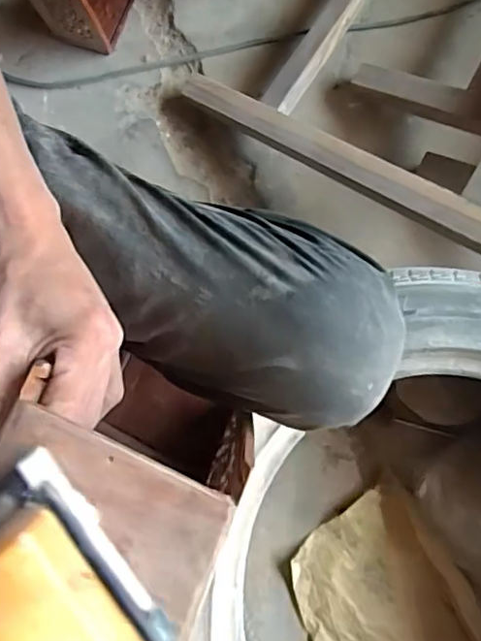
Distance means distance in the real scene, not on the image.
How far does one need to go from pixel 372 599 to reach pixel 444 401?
0.796ft

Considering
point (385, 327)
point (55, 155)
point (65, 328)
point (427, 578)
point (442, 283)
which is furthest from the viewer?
point (427, 578)

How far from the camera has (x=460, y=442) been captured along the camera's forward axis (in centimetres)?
75.8

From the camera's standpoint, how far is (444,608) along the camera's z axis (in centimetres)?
78.9

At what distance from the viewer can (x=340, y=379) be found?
333 mm

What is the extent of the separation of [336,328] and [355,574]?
0.544 m

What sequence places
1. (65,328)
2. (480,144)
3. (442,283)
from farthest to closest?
(480,144), (442,283), (65,328)

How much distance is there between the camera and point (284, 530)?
2.562 ft

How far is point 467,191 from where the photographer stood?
2.001 ft

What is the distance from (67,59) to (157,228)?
22.52 inches

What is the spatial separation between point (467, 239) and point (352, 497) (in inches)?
13.95

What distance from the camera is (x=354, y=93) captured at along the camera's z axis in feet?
2.433

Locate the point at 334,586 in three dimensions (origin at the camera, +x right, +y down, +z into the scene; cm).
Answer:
(10.9, 28.7, 78.2)

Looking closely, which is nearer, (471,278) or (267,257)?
(267,257)

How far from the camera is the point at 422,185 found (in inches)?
24.48

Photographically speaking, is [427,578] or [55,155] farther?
[427,578]

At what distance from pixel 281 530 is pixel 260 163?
461 mm

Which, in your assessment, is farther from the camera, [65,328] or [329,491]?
[329,491]

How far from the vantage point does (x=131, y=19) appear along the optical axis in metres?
0.753

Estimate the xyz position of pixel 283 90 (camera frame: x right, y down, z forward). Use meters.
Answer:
(0.059, -0.310, 0.684)

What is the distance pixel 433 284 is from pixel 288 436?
0.208m

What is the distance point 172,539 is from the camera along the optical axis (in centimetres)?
30.5

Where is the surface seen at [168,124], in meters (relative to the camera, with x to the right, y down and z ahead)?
(-0.109, -0.293, 0.766)
